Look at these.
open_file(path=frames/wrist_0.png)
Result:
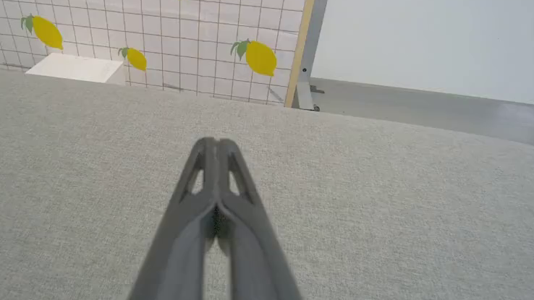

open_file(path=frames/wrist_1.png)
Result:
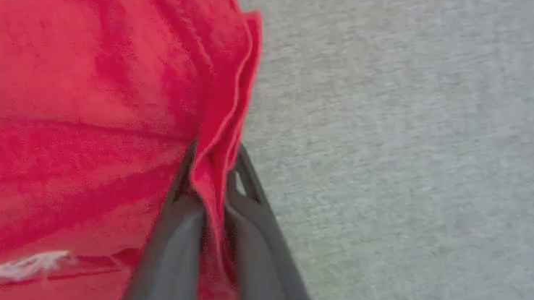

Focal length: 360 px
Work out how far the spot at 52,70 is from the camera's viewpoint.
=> Around 3.5in.
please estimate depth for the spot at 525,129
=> Around 5.1in.
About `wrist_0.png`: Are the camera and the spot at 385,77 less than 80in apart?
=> Yes.
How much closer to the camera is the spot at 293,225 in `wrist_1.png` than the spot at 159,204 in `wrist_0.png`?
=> 6.3in.
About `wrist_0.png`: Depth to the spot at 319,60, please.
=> Around 43.5in.
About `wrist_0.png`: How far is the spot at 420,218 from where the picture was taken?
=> Around 12.4in.
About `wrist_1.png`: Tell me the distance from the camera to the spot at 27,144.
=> Around 3.6in.
